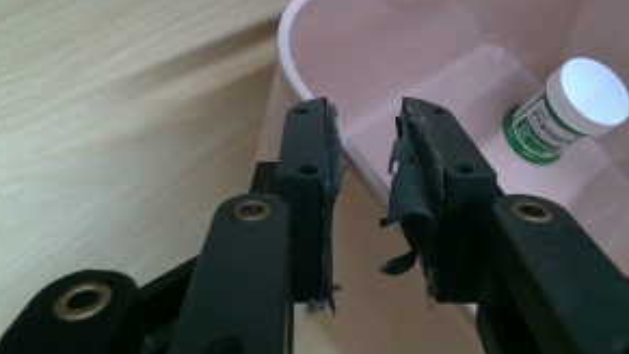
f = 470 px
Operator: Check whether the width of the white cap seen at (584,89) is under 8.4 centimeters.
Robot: Yes.
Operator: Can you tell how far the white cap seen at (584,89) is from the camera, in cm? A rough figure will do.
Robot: 24 centimeters.
